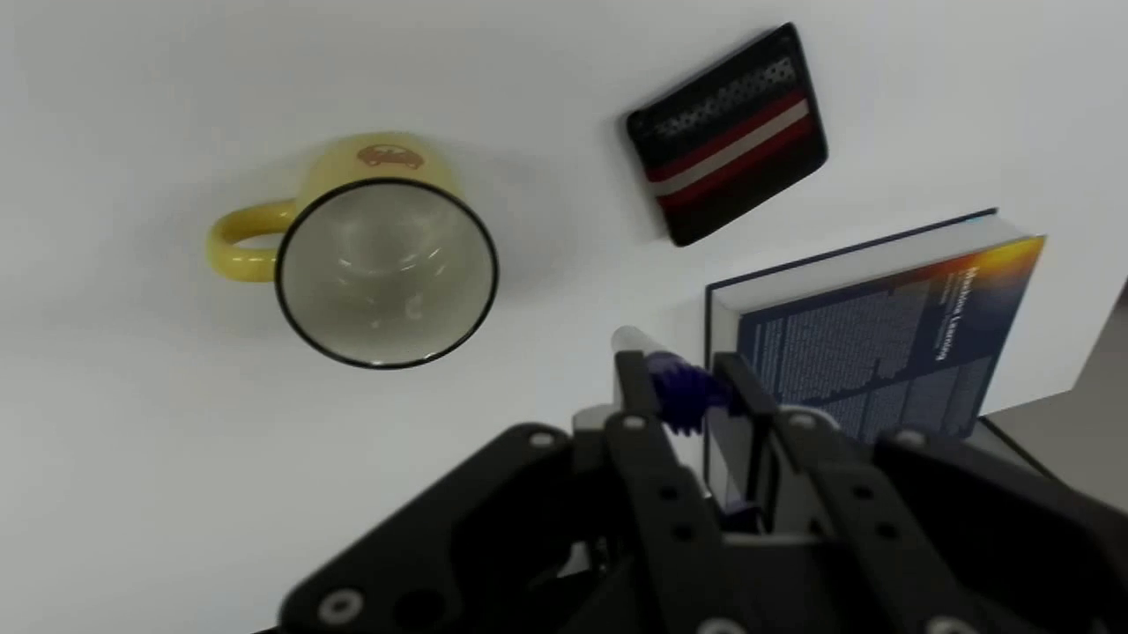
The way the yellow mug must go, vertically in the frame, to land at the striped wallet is up.
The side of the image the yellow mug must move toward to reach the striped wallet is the right.
